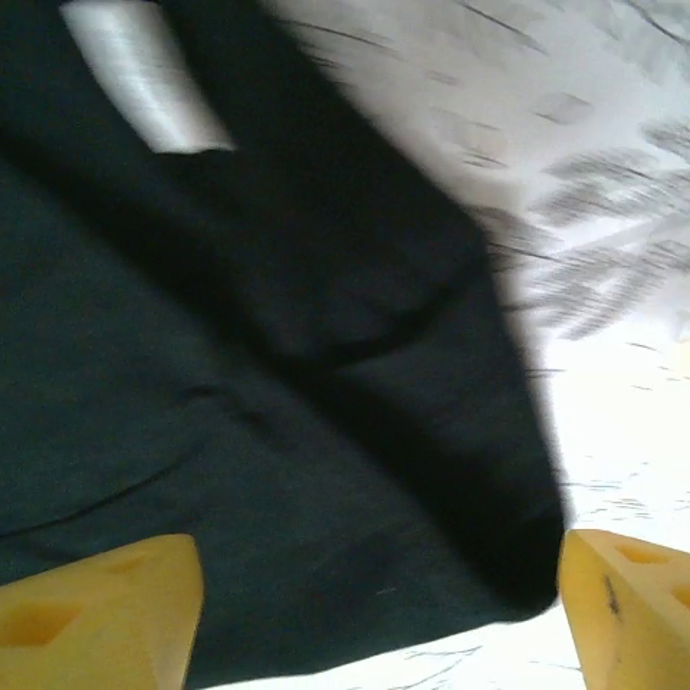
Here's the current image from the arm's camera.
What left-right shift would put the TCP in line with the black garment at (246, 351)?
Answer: The horizontal offset in the image from the tool tip to the black garment is 3.2 cm to the left.
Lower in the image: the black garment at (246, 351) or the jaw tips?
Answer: In the image, the jaw tips appear lower than the black garment at (246, 351).
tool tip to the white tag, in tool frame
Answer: In the end effector's own frame, reaching the white tag takes a move of 5.4 cm to the left, 8.1 cm up and 6.8 cm forward.
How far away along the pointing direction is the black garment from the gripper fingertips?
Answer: Depth-wise, along the approach, the black garment lies in front of the fingers by 5.7 cm.
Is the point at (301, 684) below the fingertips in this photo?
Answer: Yes.
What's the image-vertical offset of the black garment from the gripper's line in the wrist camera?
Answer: On the wrist cam picture, the black garment is away from where the fingers aim, vertically, by 1.1 cm up.
